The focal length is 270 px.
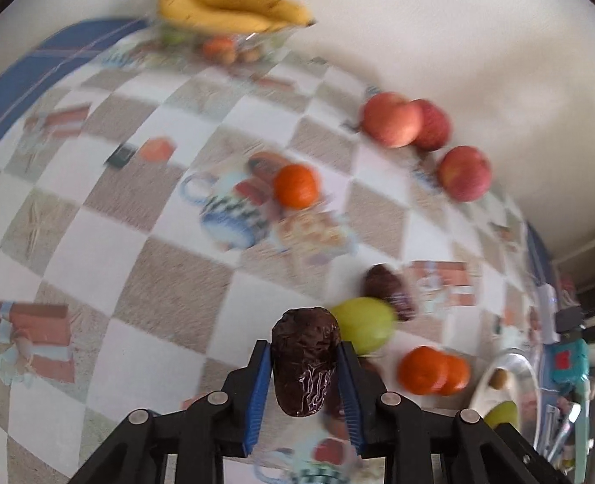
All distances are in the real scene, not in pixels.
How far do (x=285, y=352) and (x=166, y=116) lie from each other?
22.8 cm

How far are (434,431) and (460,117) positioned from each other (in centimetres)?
49.2

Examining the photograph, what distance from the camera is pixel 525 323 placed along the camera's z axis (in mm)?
284

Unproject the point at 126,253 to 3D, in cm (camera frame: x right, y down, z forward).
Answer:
(-11.5, 0.4, 15.3)

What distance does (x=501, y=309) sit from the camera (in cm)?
26.9

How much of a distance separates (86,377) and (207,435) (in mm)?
122

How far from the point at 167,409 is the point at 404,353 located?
0.184m

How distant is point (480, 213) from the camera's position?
1.150 ft

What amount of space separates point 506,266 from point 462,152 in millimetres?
179

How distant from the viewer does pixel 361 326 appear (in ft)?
0.505

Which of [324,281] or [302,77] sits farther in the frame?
[302,77]

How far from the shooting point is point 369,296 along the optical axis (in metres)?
0.187

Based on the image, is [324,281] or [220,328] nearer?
[220,328]

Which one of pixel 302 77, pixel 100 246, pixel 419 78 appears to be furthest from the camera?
pixel 419 78

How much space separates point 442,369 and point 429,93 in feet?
1.377

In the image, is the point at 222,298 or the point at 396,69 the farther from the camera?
the point at 396,69

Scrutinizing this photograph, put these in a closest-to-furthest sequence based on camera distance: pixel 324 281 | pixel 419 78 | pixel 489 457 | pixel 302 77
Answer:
pixel 489 457
pixel 324 281
pixel 302 77
pixel 419 78

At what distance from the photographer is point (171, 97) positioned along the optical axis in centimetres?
22.1

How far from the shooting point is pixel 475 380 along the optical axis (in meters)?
0.213

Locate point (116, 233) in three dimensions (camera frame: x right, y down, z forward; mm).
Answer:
(-125, -10, 155)

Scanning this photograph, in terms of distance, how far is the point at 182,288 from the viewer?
0.158 meters

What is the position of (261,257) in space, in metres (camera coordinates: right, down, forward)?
(-0.025, 0.011, 0.187)

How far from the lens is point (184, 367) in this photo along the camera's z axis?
0.137m
